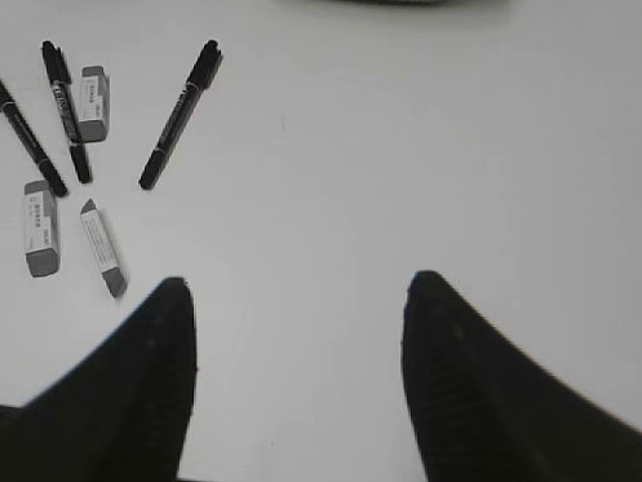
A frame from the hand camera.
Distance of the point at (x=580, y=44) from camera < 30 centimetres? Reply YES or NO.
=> NO
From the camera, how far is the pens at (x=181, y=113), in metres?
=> Estimated at 0.418 metres.
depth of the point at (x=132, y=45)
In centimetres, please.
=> Roughly 46.0 centimetres from the viewpoint.
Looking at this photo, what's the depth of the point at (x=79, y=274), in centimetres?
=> It's about 36.2 centimetres away.
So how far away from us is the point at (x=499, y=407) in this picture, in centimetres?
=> Somewhere near 7.9 centimetres.
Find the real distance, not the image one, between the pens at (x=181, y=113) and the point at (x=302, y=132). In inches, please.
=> About 3.3 inches.
